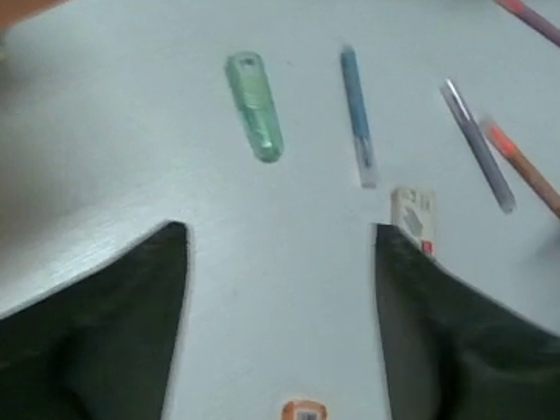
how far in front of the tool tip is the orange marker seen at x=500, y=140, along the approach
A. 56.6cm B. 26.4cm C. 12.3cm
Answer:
B. 26.4cm
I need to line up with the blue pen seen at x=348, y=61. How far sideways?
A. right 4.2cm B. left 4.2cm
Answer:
A. right 4.2cm
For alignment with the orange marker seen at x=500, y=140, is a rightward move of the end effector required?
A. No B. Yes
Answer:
B. Yes
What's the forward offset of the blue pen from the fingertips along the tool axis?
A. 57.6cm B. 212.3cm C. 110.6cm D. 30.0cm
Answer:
D. 30.0cm
